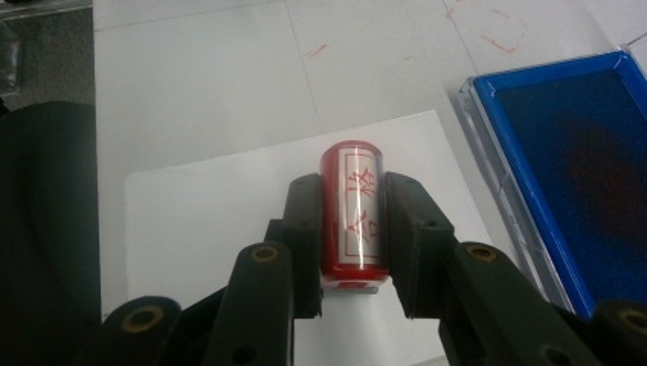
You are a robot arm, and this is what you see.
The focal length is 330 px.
Input: what is distance of the red cylindrical stamp at (351,214) to the camera
Roughly is fine.
Output: From the lens, the red cylindrical stamp at (351,214) is about 9 centimetres away.
Input: For this photo, is the point at (186,144) or the point at (380,199) closer to the camera?
Output: When the point at (186,144) and the point at (380,199) are compared by distance to the camera, the closer is the point at (380,199).
Input: how far is it the red cylindrical stamp at (351,214) to the point at (20,275)
Roughly is fine.
Output: The estimated distance from the point at (20,275) to the red cylindrical stamp at (351,214) is 24 centimetres.
Input: i need the depth for the point at (252,153)
Roughly is fine.
Output: Along the camera's viewing axis, the point at (252,153) is 16 centimetres out.
Input: What's the depth to the point at (110,145)? Roughly is fine.
Output: From the lens, the point at (110,145) is about 16 centimetres away.
